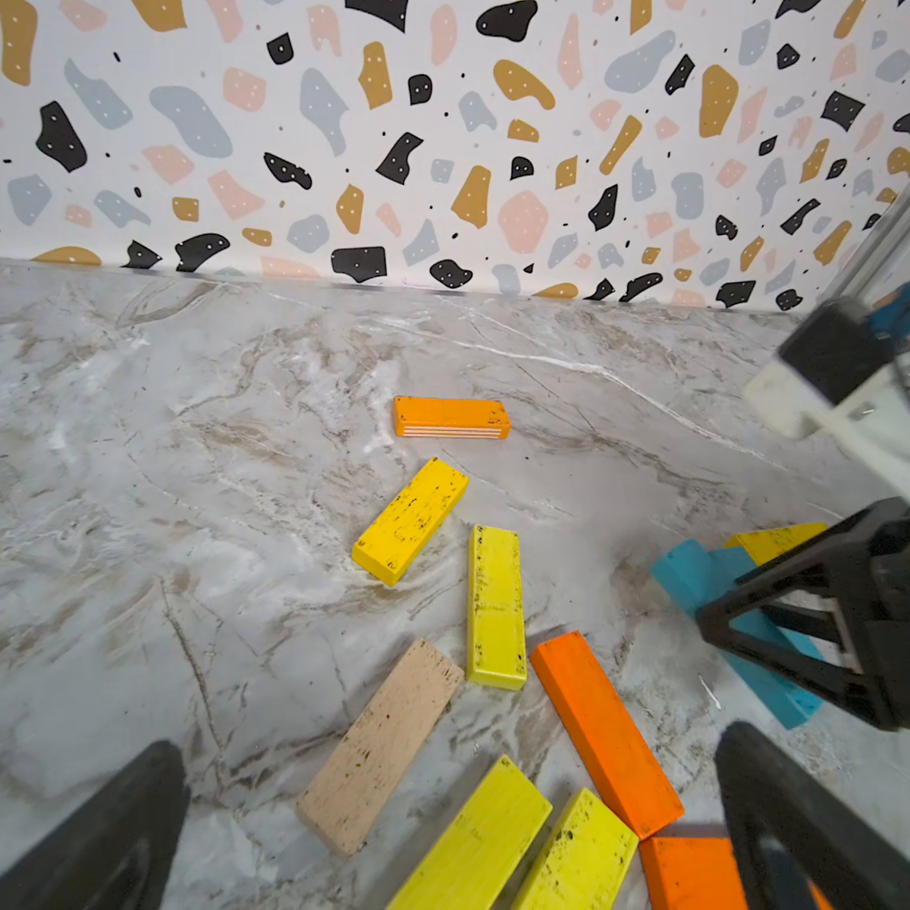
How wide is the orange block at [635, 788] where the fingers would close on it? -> Something like 1.2 inches.
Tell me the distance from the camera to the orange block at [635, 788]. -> I'd say 9.2 inches.
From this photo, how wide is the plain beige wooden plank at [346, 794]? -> Somewhere near 1.2 inches.
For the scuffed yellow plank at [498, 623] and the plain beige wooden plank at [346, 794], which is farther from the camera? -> The scuffed yellow plank is more distant.
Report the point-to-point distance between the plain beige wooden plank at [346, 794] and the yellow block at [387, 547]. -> Around 4.6 inches.
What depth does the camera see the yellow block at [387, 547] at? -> Its depth is about 11.4 inches.
